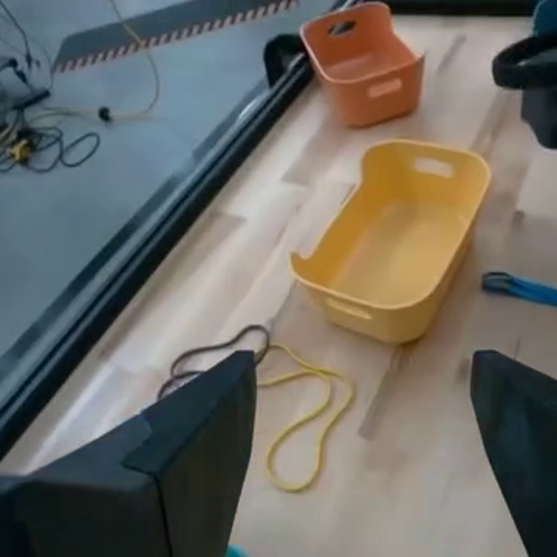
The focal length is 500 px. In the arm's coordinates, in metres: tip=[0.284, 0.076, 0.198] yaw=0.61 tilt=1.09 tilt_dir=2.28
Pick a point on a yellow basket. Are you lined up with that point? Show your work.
Yellow basket: pixel (379, 269)
Where the gripper would land if it went straight down: below the image
Offset right in the image ≈ 0.001 m
Offset up in the image ≈ 0.211 m
Image right, in the arm's axes = (cos(yaw), sin(yaw)) = (cos(0.61), sin(0.61)) = (0.820, 0.573)
Image up, in the arm's axes = (-sin(yaw), cos(yaw)) = (-0.573, 0.820)
Move = offset right × image right + offset up × image up = 0.001 × (0.820, 0.573) + 0.211 × (-0.573, 0.820) = (-0.120, 0.174) m
New position = tip + move = (0.284, 0.076) + (-0.120, 0.174) = (0.164, 0.250) m
Distance to move = √((-0.120)² + 0.174²) = 0.211 m
Lined up (within 0.02 m)? 0.211 ≥ 0.02, so no
